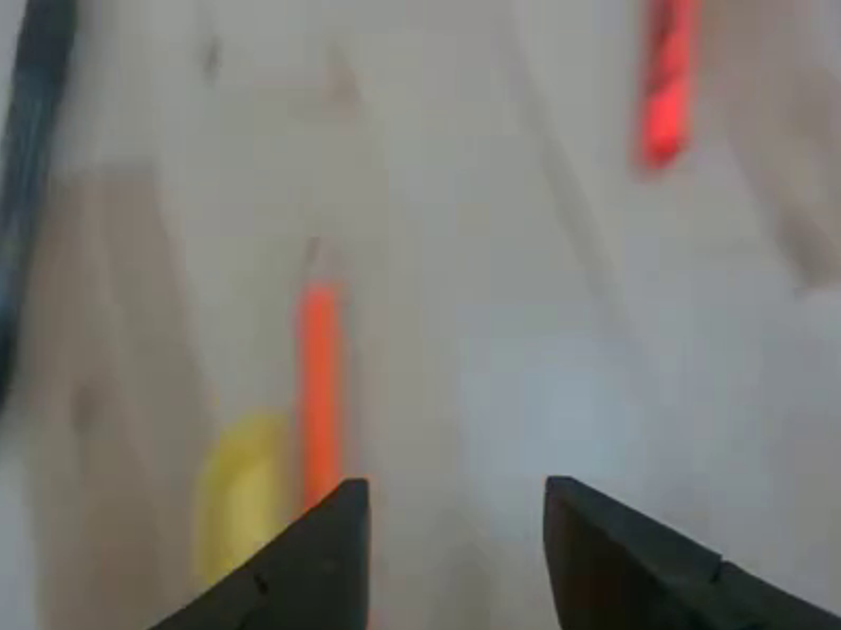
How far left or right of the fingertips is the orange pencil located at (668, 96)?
right by 5.9 centimeters
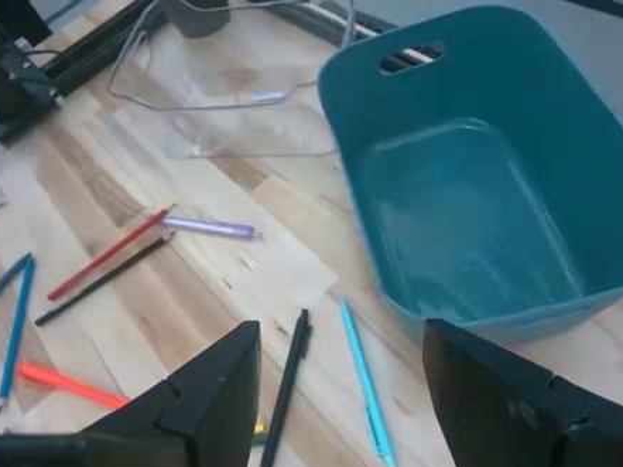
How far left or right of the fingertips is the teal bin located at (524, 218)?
right by 19.2 centimeters
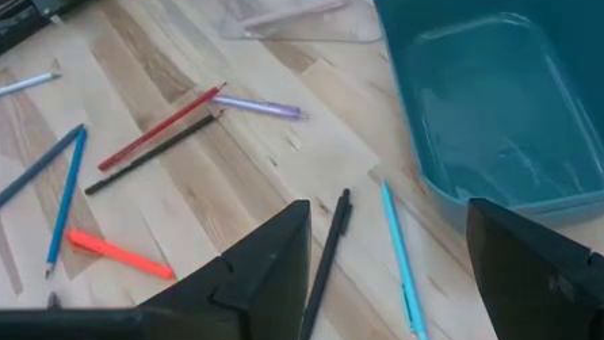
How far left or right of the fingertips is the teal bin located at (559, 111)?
right by 19.0 centimeters
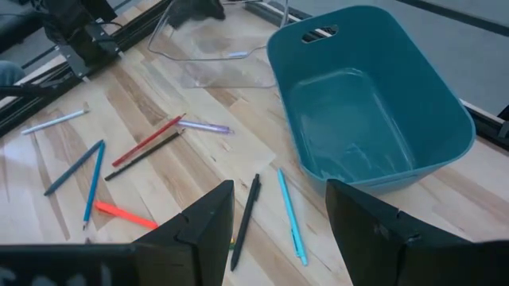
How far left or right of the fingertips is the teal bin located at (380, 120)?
right by 19.2 centimeters
